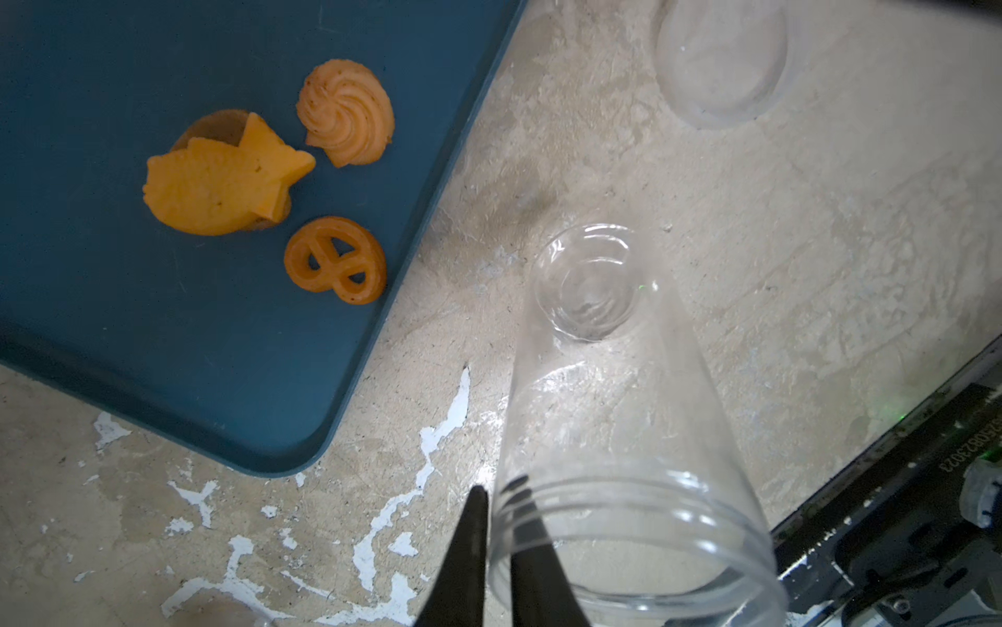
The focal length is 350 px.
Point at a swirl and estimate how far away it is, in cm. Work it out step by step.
Pixel: (346, 114)
Endpoints: (305, 126), (389, 99)
Size in the image = √((389 - 305)² + (126 - 99)²) = 88 px
Actual size ≈ 3.8 cm
Depth = focal length · actual size / size in the image = 350 · 3.8 / 88 = 15.1 cm
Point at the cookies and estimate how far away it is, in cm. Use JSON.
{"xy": [217, 185], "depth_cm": 14.0}
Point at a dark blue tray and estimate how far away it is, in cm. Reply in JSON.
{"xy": [134, 326], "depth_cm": 17.6}
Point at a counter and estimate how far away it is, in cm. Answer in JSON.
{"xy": [759, 270], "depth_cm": 18.6}
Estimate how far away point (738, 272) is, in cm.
18.6
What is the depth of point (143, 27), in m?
0.154
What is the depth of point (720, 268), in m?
0.185
